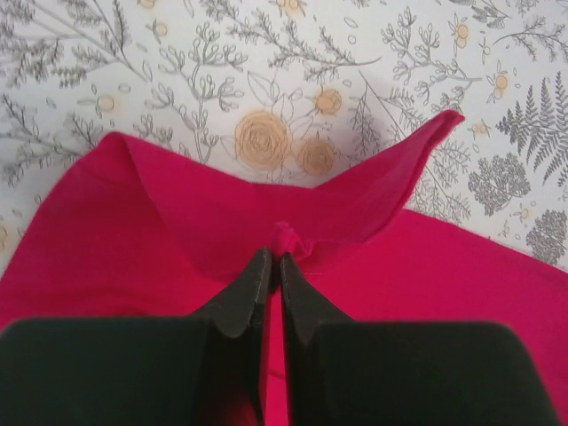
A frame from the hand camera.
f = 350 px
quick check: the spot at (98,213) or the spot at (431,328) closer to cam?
That's the spot at (431,328).
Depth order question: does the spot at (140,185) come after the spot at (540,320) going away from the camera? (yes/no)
no
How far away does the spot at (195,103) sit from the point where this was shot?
The camera is 215 mm from the spot at (195,103).
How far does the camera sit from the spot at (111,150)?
Close to 198 mm.
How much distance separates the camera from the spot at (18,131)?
Maybe 187 mm.
